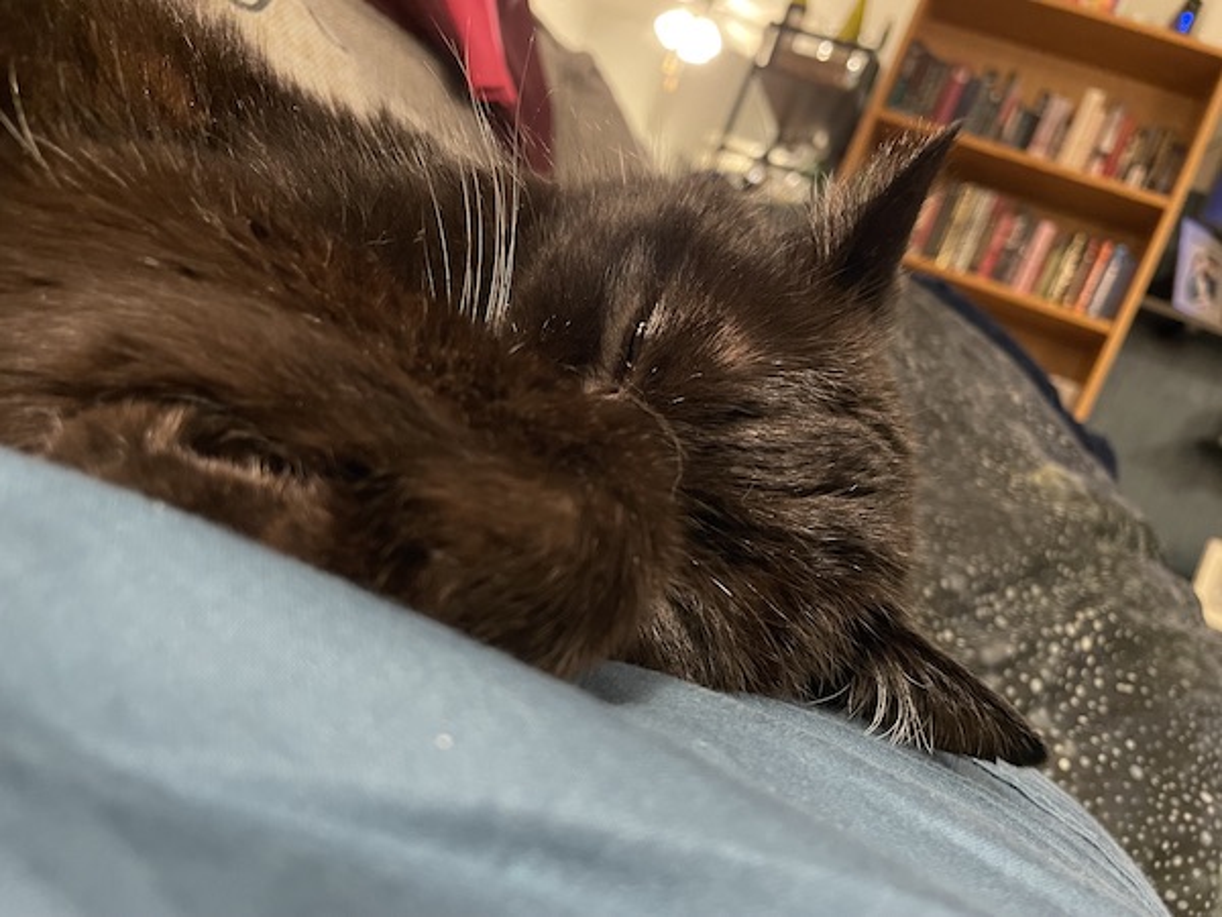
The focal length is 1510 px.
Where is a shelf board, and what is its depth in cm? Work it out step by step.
Position in the image: (1045, 178)
Opposite edges: (878, 119), (1159, 217)
Apparent size = sqrt((1159 - 878)^2 + (217 - 119)^2) = 298 px
Real size ≈ 68.6 cm
Distance from the camera = focal length * real size / apparent size = 1510 * 68.6 / 298 = 347.6 cm
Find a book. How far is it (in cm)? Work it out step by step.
Position in the image: (976, 229)
Opposite edges: (960, 272), (990, 190)
Apparent size = sqrt((990 - 960)^2 + (272 - 190)^2) = 87 px
Real size ≈ 20.4 cm
Distance from the camera = focal length * real size / apparent size = 1510 * 20.4 / 87 = 354.1 cm
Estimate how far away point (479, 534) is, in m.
1.384
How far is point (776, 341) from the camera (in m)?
1.559
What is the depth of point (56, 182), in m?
1.448
